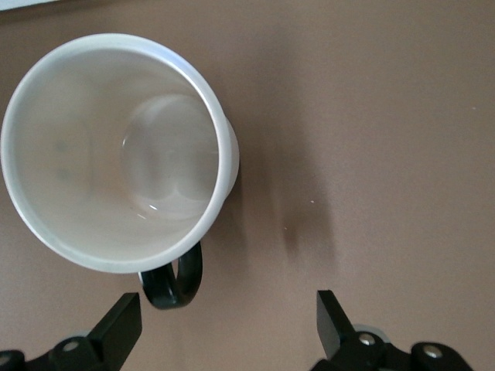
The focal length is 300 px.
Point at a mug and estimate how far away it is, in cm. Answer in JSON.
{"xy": [119, 142], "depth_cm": 20.7}
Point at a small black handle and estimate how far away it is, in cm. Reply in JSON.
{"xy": [167, 291], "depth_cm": 14.3}
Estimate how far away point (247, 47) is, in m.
0.197
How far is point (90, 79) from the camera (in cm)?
14.5
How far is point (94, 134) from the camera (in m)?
0.181
